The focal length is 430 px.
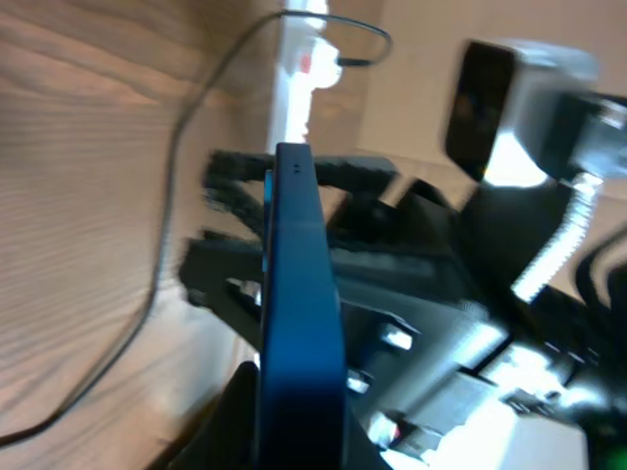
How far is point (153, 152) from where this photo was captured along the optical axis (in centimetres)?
32.5

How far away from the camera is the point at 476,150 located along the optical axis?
0.461 ft

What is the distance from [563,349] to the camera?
0.167m

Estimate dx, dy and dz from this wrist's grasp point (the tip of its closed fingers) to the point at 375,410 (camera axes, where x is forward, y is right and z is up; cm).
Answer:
(3.9, 2.6, -2.1)

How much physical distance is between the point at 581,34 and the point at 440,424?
0.815 meters

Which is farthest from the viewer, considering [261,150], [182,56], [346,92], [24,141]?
[346,92]

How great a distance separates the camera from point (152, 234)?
0.348 m

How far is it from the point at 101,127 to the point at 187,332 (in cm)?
24.4

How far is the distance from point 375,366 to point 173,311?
1.049ft

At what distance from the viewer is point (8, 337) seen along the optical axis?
0.243 meters

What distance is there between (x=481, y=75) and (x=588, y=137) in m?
0.038

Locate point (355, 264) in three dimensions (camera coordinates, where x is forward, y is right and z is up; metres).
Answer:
(0.122, 0.012, -0.008)

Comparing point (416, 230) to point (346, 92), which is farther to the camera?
point (346, 92)

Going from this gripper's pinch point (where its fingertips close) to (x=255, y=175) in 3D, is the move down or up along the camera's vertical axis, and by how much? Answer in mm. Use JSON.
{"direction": "up", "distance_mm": 57}

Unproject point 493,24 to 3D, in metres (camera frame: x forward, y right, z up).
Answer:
(0.774, 0.320, 0.378)

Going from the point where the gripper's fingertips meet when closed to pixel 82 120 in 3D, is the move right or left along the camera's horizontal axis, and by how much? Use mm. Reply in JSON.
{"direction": "left", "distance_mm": 137}

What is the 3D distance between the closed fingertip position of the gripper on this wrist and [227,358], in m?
0.494

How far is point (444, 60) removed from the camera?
81.8 centimetres

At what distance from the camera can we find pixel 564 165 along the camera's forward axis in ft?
0.406

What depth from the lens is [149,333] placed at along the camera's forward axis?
378mm

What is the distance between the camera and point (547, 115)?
0.400 ft

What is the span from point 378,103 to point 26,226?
2.508 feet

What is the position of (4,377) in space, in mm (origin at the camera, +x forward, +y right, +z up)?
(246, -189, -88)

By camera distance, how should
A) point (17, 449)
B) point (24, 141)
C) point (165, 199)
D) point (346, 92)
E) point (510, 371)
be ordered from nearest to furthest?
1. point (510, 371)
2. point (24, 141)
3. point (17, 449)
4. point (165, 199)
5. point (346, 92)

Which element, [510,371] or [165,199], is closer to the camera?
[510,371]

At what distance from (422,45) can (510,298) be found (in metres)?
0.806

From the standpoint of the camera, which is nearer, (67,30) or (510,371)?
(510,371)
